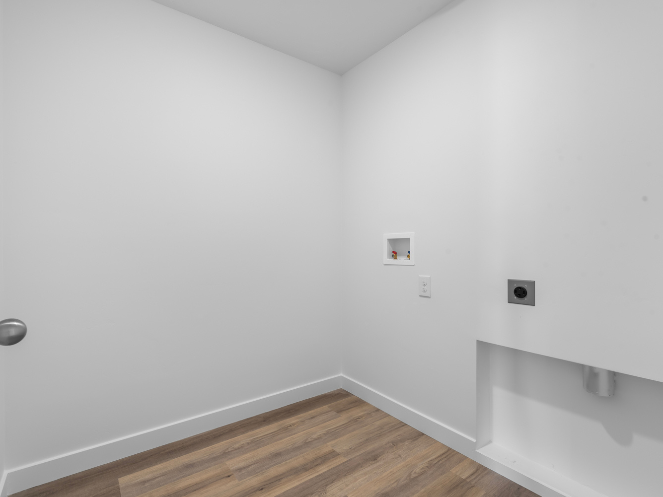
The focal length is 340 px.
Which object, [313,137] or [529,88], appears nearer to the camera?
[529,88]

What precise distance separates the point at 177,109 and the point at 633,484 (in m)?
2.75

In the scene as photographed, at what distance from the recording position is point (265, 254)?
2257 mm

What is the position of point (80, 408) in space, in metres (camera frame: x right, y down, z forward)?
(-1.24, 0.79, 1.61)

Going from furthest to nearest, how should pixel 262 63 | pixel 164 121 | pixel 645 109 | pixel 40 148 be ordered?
pixel 262 63 > pixel 164 121 > pixel 40 148 > pixel 645 109

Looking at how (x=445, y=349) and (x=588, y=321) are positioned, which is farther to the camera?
(x=445, y=349)

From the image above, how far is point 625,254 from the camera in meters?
1.33

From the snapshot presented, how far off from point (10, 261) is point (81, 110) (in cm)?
78

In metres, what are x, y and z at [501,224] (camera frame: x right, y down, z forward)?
(0.83, -0.12, 1.71)

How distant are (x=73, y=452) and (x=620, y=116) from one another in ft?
9.15

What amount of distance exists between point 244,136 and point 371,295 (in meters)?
1.38

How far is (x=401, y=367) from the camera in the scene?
7.25ft

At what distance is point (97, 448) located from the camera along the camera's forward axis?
5.40ft

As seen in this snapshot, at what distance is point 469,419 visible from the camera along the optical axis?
71.8 inches

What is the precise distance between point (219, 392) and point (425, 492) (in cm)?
123

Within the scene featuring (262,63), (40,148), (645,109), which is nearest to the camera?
(645,109)

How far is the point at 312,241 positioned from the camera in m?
2.50

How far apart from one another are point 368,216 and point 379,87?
35.0 inches

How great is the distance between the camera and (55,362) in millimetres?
1554

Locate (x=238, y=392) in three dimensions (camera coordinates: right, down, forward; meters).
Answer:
(-0.60, 0.91, 2.12)

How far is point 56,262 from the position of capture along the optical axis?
155cm

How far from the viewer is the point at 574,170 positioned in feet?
4.80
